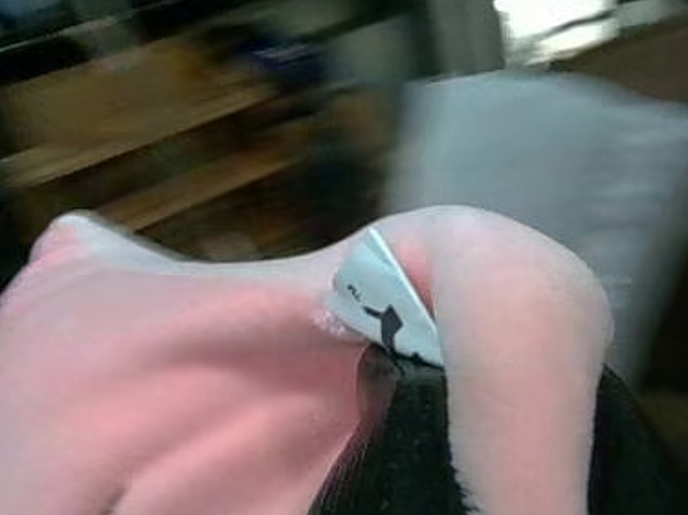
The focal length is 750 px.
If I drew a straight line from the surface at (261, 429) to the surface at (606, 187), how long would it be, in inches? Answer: 19.2 in
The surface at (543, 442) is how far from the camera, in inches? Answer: 2.3 in
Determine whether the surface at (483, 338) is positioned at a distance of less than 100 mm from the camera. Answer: yes
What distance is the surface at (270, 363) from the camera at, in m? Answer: 0.115 m
